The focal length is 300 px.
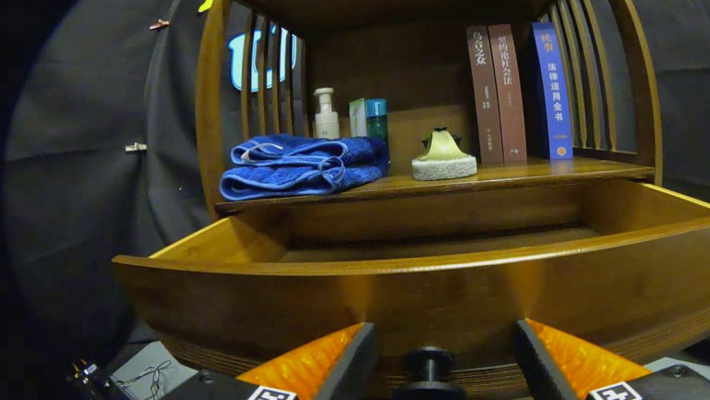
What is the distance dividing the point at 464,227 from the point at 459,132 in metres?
0.272

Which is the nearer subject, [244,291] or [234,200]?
[244,291]

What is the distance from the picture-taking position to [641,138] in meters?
0.224

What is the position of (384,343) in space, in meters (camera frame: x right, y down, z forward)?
(0.011, 0.087, 0.146)

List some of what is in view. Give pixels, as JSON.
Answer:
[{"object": "knob", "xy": [427, 383]}]

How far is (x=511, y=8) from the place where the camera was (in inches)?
17.41

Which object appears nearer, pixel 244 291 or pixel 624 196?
pixel 244 291

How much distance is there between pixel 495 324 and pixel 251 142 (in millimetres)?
363

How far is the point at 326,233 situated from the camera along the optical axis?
1.569 ft

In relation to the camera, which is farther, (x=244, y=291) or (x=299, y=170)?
(x=299, y=170)

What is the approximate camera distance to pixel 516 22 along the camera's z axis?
0.492 meters

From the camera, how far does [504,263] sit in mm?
120

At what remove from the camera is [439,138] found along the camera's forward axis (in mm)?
334

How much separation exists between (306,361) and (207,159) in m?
0.326

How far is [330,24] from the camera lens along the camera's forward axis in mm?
549

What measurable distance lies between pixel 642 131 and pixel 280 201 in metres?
0.426

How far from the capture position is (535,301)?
11.9cm

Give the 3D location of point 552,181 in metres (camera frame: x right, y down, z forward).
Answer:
(0.189, -0.022, 0.247)
